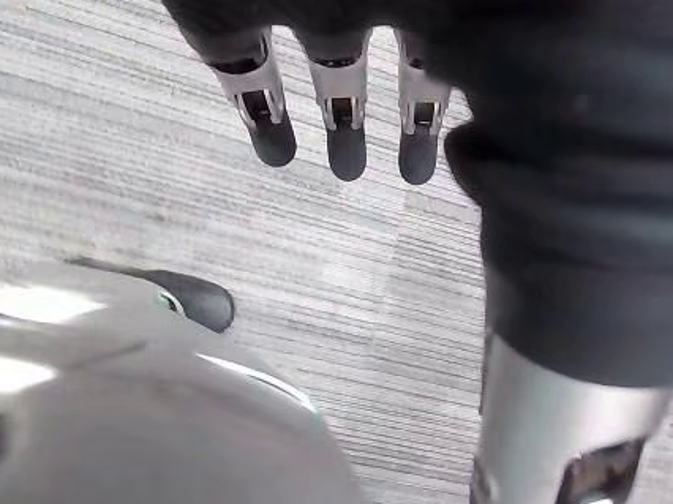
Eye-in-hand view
[request] Seen from the camera, which is farther off, point (x=86, y=5) or point (x=575, y=29)?
[reply] point (x=86, y=5)
[request] Seen from the camera, which is farther off, point (x=348, y=68) or point (x=473, y=330)?
[reply] point (x=473, y=330)
[request] What depth would a depth sensor at the camera report for point (x=185, y=187)?
[reply] 22.4 in
[request] What depth does the camera see point (x=59, y=259) at?
[reply] 22.0 in
